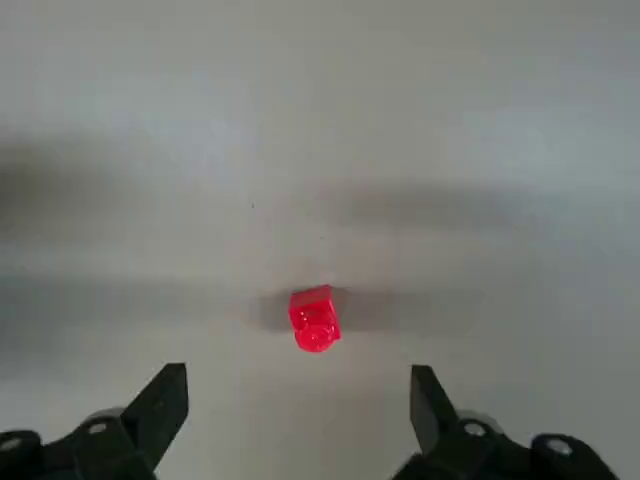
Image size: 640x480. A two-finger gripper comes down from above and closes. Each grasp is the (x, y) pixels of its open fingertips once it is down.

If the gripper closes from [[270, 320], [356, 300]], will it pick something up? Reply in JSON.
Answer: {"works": true}

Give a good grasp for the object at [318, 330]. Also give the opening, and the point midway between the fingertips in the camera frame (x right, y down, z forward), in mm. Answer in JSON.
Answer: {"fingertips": [[280, 325], [348, 305]], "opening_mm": 53, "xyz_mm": [-5, 52, 292]}

